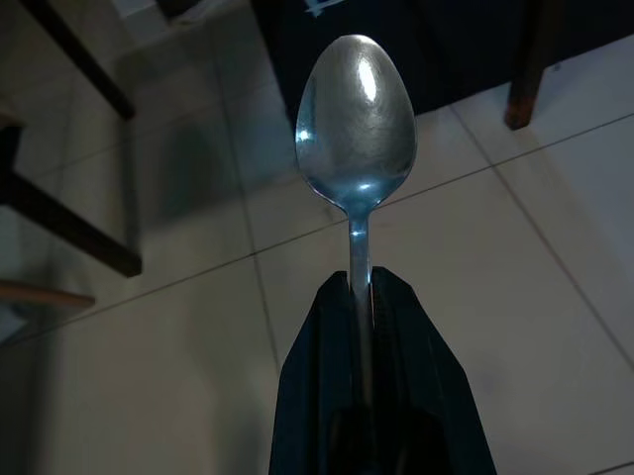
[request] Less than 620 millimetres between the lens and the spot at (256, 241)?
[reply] no
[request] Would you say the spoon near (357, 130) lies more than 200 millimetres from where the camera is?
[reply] no
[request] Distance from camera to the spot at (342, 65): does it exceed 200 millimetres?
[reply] no
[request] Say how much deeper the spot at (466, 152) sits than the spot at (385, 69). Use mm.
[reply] 834 millimetres
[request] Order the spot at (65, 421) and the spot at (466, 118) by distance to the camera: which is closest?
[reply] the spot at (65, 421)
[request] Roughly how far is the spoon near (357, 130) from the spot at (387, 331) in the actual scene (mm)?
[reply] 61 millimetres
